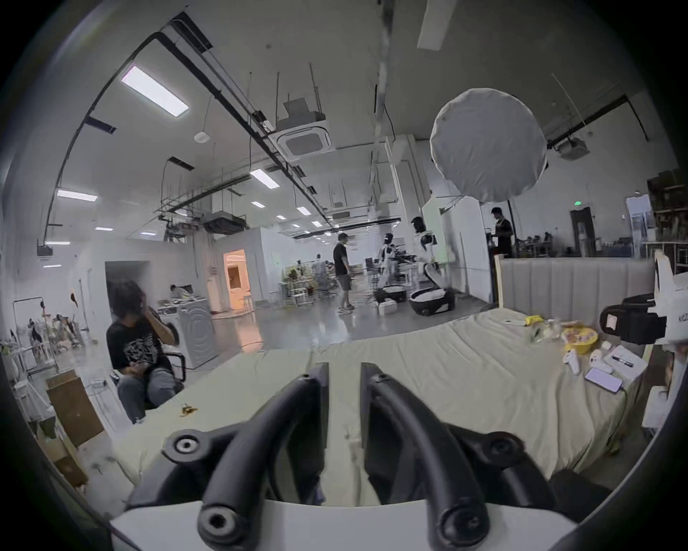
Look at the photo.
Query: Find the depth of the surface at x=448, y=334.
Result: 1.04 m
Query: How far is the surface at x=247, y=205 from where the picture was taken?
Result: 7.44 m
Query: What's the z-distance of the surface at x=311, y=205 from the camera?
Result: 7.85 m
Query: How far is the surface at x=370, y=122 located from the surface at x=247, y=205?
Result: 5.63 m
